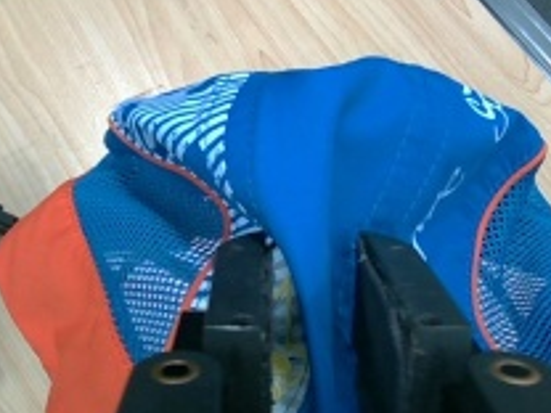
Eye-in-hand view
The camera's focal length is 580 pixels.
Question: What is the direct line distance between the spot at pixel column 478, row 255 and the spot at pixel column 319, row 48?
[A] 34.4 centimeters
[B] 64.6 centimeters
Answer: A

Question: Any idea how far the spot at pixel column 149, row 75 is from the spot at pixel column 41, row 83?
[A] 26.4 centimeters
[B] 14.4 centimeters
[C] 7.9 centimeters
Answer: C

Question: From where the camera sits, does the spot at pixel column 478, row 255 lie nearer than the spot at pixel column 319, row 48?
[A] Yes
[B] No
Answer: A

Question: Range to the spot at pixel column 41, row 83?
[A] 10.3 centimeters
[B] 20.9 centimeters
[C] 42.2 centimeters
Answer: C

Question: How far into the scene is the spot at pixel column 83, row 168, counting from the camera?
[A] 21.4 centimeters
[B] 39.9 centimeters
[C] 74.4 centimeters
[D] 11.5 centimeters
Answer: B

